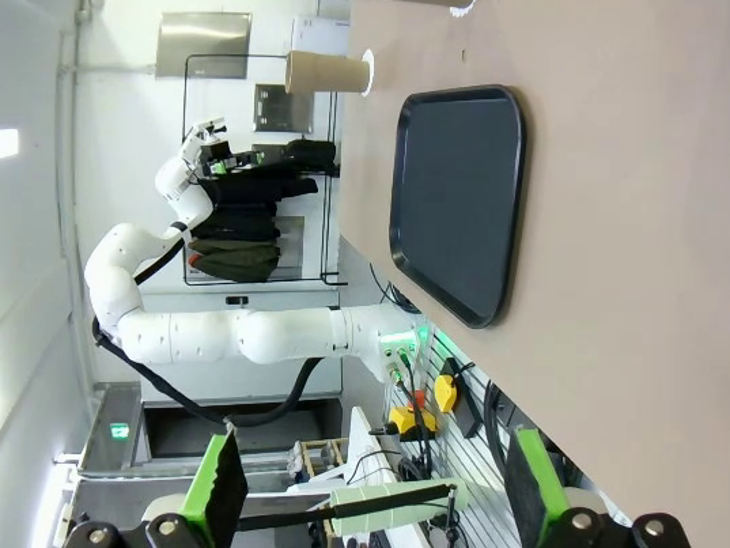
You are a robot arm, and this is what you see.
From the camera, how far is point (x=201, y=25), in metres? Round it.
around 3.81 m
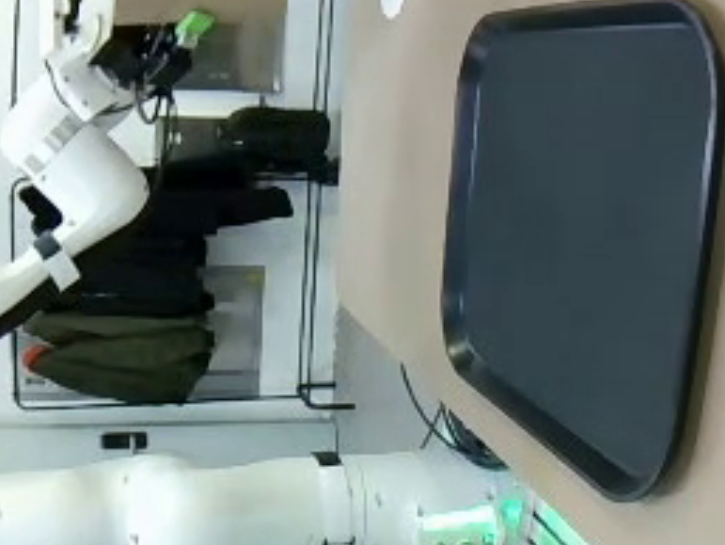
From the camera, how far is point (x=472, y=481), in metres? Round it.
around 1.03 m
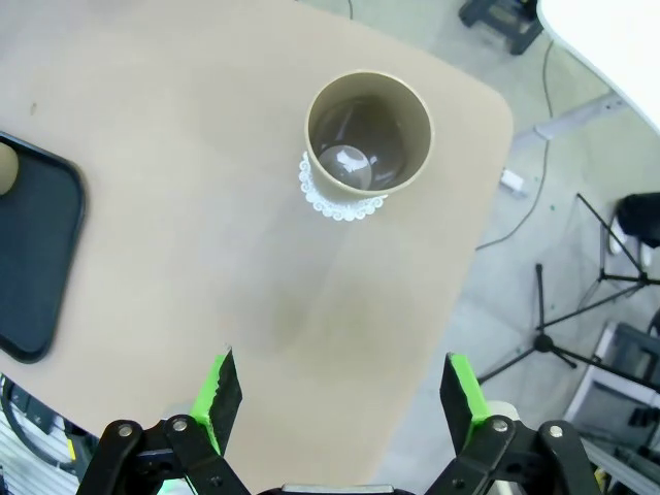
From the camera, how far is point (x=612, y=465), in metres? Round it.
around 0.99 m
